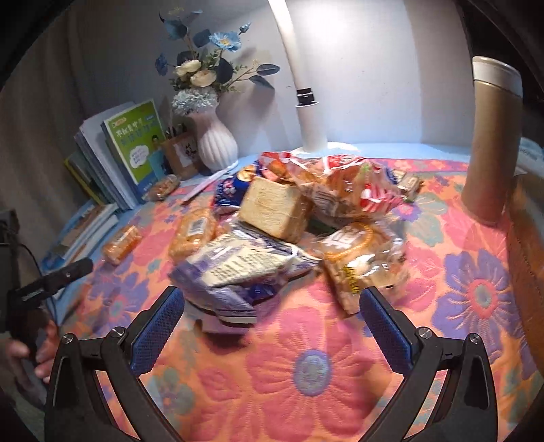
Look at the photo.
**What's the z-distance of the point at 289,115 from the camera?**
0.431 m

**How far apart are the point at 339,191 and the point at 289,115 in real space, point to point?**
0.346 m

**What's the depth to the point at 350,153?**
0.322 m

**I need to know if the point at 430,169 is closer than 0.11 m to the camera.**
No

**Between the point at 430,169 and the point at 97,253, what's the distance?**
0.697 m

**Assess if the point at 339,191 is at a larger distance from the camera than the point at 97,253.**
No

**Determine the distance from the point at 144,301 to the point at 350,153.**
0.380 m

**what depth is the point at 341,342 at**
0.134 m

